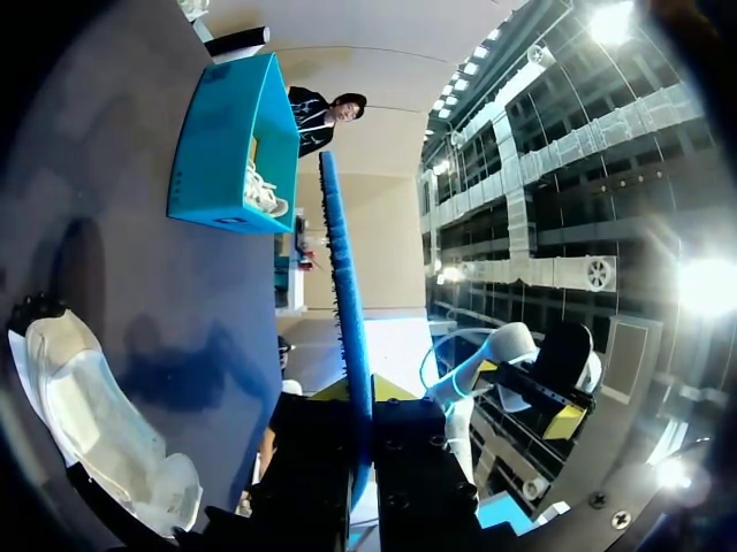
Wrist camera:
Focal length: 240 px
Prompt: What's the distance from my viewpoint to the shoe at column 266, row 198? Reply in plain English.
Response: The image puts the shoe at column 266, row 198 at a depth of 0.47 meters.

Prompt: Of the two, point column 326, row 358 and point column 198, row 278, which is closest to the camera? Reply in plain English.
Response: For point column 326, row 358 versus point column 198, row 278, closer to the camera is point column 198, row 278.

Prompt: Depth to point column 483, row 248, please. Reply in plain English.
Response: The camera depth at point column 483, row 248 is 5.48 meters.

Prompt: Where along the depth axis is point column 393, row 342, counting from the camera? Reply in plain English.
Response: In this image, the depth of point column 393, row 342 is roughly 2.05 meters.

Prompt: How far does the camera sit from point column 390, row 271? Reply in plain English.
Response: From where the picture was taken, point column 390, row 271 is about 2.44 meters away.

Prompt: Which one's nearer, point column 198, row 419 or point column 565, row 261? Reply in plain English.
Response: Checking point column 198, row 419 against point column 565, row 261, the one with less depth is point column 198, row 419.

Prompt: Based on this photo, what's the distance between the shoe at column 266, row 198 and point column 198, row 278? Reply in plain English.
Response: The straight-line distance between the shoe at column 266, row 198 and point column 198, row 278 is 0.22 meters.

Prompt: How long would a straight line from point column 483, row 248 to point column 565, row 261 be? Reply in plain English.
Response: Point column 483, row 248 and point column 565, row 261 are 2.44 meters apart.

